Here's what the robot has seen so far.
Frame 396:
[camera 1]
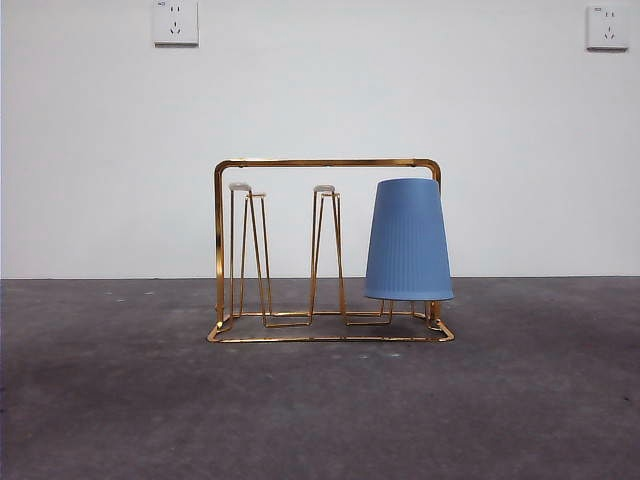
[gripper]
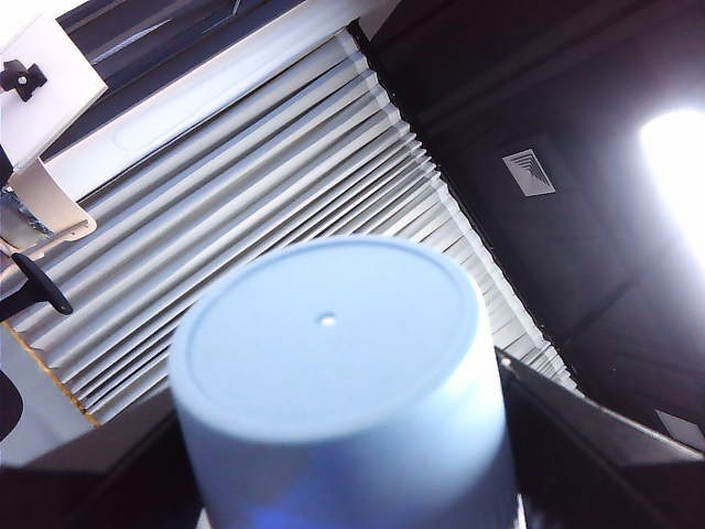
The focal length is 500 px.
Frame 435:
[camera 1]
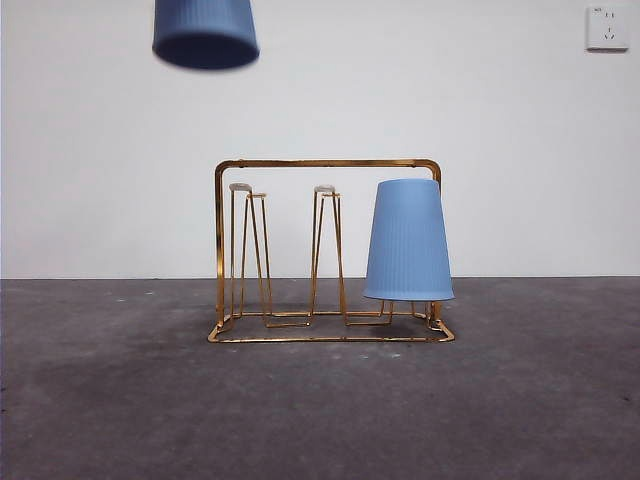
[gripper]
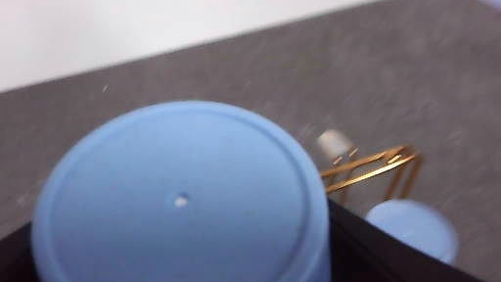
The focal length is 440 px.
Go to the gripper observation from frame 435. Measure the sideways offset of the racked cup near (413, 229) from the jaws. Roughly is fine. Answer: Right: 15 cm.
